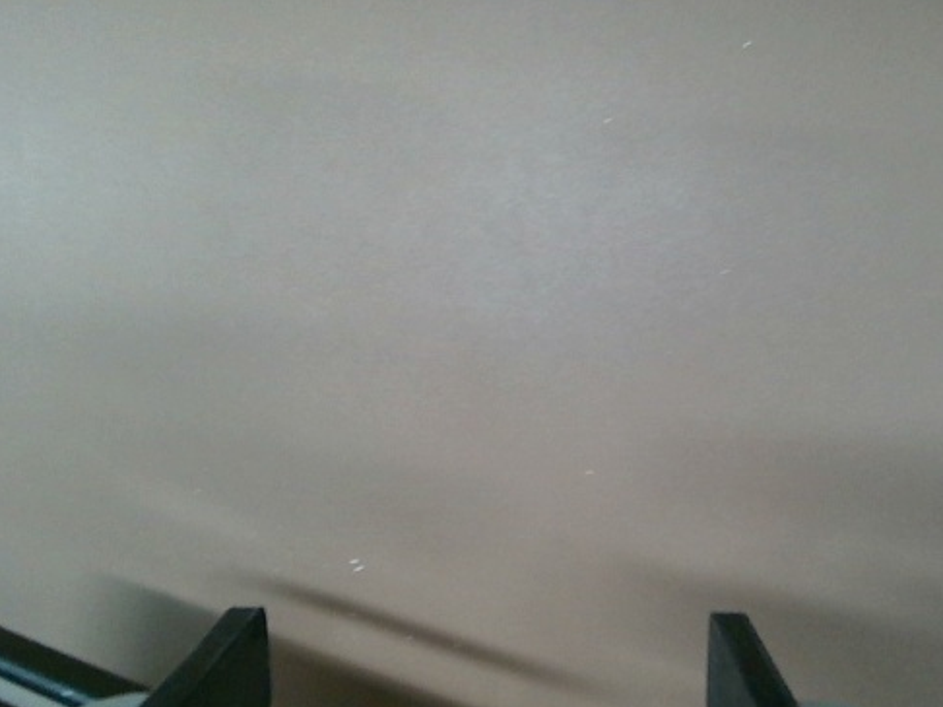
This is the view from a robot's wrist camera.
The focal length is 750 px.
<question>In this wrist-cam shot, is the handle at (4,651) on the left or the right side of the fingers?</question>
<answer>Left.</answer>
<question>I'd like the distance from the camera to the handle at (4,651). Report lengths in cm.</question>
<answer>24.1 cm.</answer>
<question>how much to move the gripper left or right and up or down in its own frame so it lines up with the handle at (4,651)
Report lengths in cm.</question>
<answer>Left by 16.4 cm; down by 4.5 cm.</answer>
